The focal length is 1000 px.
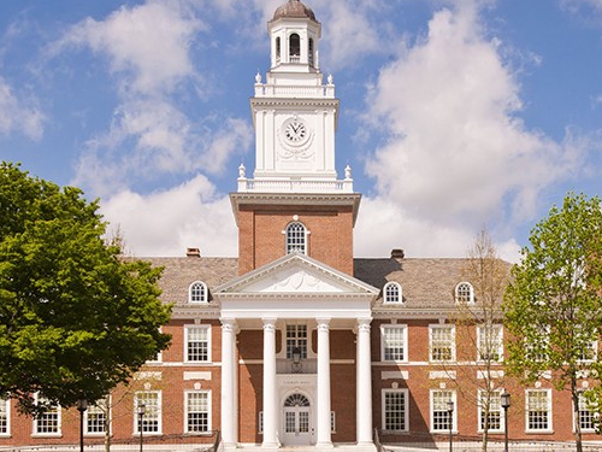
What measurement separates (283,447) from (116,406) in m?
10.4

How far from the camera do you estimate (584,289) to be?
37.2 m

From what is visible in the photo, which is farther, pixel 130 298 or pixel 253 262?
pixel 253 262

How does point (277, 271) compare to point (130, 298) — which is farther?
point (277, 271)

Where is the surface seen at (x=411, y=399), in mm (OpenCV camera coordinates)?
(6141, 9672, 55782)

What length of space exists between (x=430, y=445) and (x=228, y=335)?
13.2 meters

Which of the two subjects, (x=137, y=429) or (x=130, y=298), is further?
(x=137, y=429)

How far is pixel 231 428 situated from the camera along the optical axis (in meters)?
49.5

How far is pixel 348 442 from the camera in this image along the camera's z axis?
53476mm

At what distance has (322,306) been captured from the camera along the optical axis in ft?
167

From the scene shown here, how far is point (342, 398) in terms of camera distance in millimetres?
54149

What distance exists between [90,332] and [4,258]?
343 centimetres

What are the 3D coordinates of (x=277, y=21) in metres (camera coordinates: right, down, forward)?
(-1.34, -11.61, 57.17)

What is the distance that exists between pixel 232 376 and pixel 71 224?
19996 mm

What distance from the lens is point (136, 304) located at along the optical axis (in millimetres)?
33666

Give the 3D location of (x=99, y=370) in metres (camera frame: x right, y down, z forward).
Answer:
(-6.81, 4.88, 33.69)

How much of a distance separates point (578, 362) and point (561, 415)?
19779 millimetres

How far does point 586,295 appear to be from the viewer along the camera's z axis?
121 ft

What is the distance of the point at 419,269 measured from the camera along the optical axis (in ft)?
197

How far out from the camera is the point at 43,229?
30709 mm

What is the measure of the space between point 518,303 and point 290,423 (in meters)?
20.1
